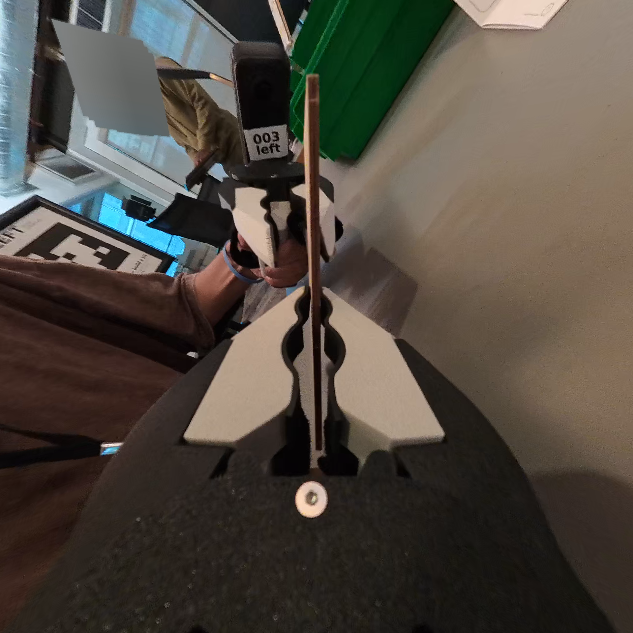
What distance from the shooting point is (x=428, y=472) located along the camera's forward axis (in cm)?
5.7

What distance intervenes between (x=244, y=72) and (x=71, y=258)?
61.7 cm

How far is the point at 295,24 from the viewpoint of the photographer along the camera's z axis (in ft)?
8.73

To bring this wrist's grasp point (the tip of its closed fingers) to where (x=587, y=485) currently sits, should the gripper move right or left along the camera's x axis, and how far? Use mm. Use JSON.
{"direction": "right", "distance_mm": 84}

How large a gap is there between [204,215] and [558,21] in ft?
4.95

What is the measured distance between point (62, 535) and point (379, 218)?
35.6cm

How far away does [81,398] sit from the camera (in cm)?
26.1

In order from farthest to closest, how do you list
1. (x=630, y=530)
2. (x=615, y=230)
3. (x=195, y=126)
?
(x=195, y=126), (x=615, y=230), (x=630, y=530)

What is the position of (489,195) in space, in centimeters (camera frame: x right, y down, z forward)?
(10.2, -7.1, 15.7)

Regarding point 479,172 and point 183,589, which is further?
point 479,172

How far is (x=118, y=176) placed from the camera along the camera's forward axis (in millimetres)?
4095

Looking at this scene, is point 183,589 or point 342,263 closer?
point 183,589

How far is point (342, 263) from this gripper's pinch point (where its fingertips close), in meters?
0.14

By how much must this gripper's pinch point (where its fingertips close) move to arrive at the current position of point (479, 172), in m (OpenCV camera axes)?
(0.106, -0.077, 0.019)

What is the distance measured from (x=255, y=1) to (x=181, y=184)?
2727 mm

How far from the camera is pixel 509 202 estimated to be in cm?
14.4

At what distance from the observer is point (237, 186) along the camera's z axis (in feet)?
0.74

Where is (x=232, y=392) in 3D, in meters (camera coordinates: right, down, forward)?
(-0.024, 0.022, 0.076)

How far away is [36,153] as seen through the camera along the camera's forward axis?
131.52 inches

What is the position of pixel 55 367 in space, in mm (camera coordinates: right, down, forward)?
(-262, 52, 267)

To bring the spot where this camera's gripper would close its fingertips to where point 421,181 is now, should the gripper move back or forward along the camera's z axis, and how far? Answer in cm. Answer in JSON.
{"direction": "forward", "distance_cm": 6.9}

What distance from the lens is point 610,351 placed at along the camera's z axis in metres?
0.09

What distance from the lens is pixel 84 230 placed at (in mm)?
632

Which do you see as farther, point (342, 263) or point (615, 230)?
point (342, 263)

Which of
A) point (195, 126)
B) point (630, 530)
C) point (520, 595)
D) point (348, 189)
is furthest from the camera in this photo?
point (195, 126)

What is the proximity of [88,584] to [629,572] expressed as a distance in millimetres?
124

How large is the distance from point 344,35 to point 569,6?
0.22 meters
